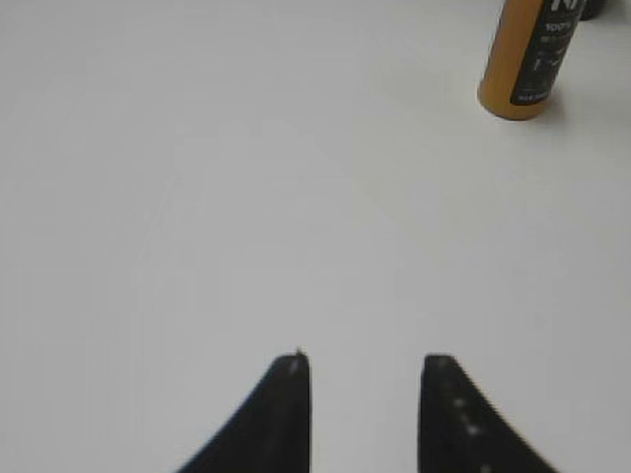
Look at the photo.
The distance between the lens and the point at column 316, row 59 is 521mm.
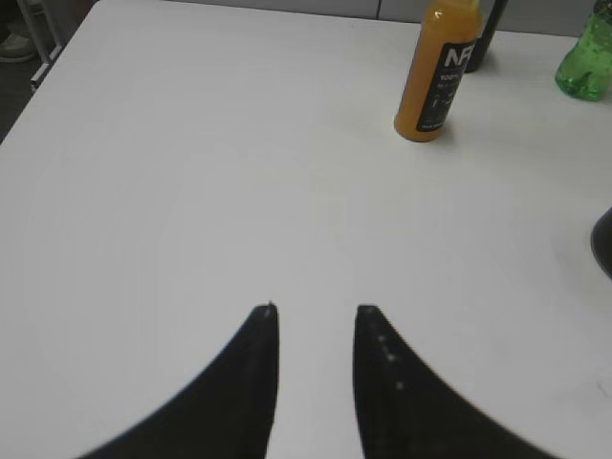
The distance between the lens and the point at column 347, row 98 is 529mm.
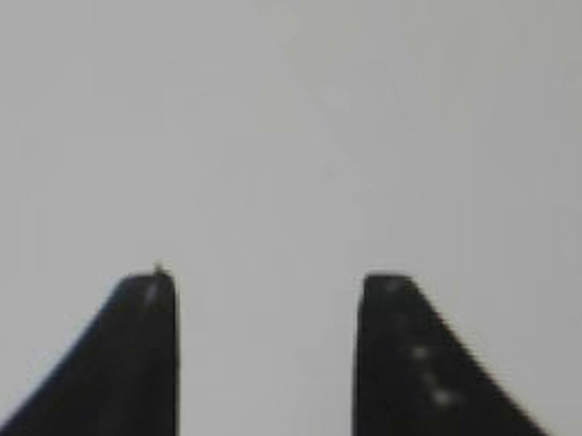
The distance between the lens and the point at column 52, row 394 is 94mm.
